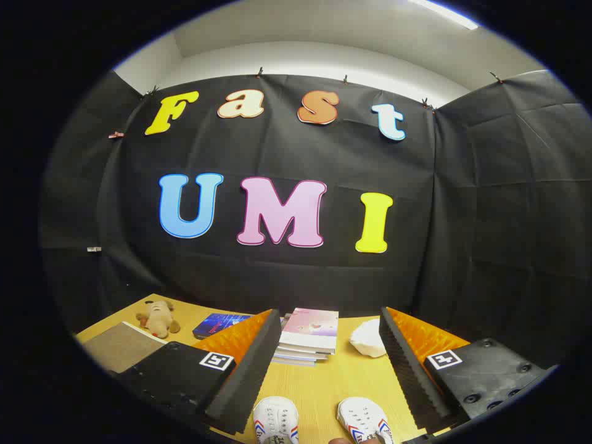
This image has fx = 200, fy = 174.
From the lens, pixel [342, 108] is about 82 centimeters away.
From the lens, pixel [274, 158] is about 82 centimeters away.
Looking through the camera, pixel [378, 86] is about 84 centimeters away.
